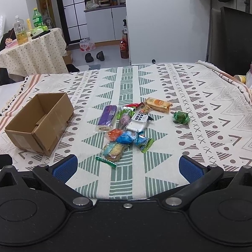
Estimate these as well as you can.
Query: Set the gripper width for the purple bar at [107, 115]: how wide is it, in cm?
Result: Around 5.2 cm.
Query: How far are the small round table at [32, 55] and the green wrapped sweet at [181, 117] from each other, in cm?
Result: Around 103.0 cm.
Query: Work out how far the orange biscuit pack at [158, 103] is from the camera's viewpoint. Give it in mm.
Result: Around 529 mm.
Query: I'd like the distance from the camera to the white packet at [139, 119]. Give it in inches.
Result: Around 18.3 in.
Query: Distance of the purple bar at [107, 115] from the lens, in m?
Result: Around 0.501 m.
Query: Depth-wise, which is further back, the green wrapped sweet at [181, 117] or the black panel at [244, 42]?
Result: The black panel.
